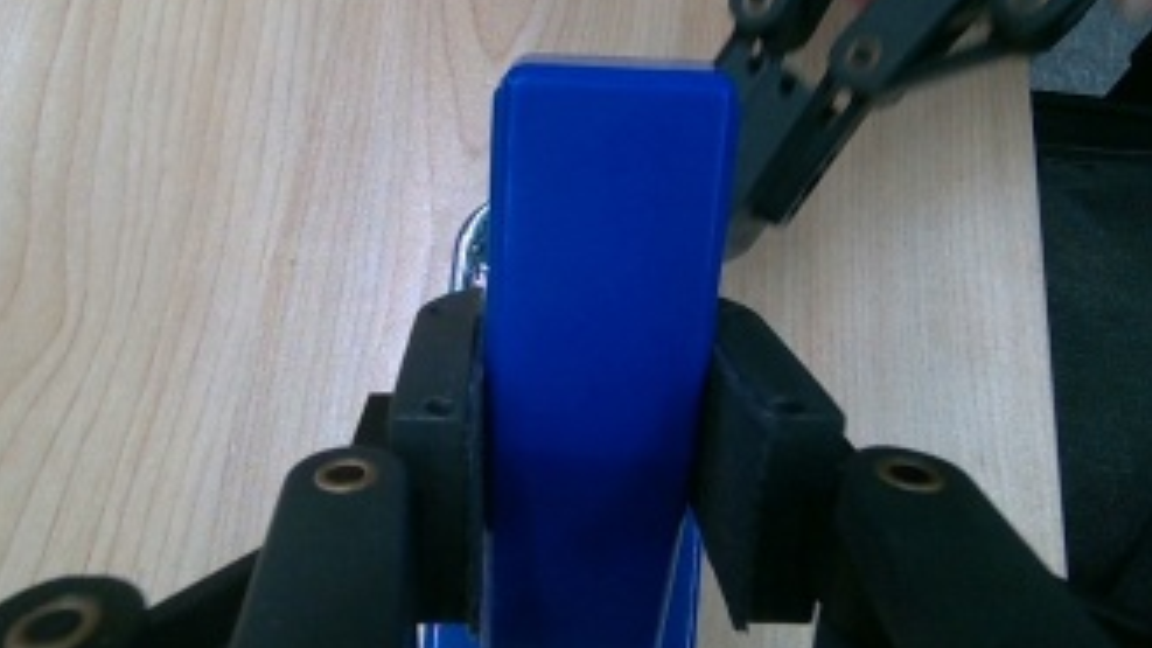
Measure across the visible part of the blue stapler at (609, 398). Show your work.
True size ≈ 2.0 cm
Opposite edges: (488, 394), (698, 402)
Size in the image = √((698 - 488)² + (402 - 394)²) = 210 px
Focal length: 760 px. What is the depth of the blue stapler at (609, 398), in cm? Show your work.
Distance from the camera = focal length · true size / size in the image = 760 · 2.0 / 210 = 7.2 cm
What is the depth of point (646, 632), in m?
0.077
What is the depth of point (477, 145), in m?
0.189
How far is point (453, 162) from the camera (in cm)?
18.8
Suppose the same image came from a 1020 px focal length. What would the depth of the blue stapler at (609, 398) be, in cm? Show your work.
Distance from the camera = focal length · true size / size in the image = 1020 · 2.0 / 210 = 9.7 cm
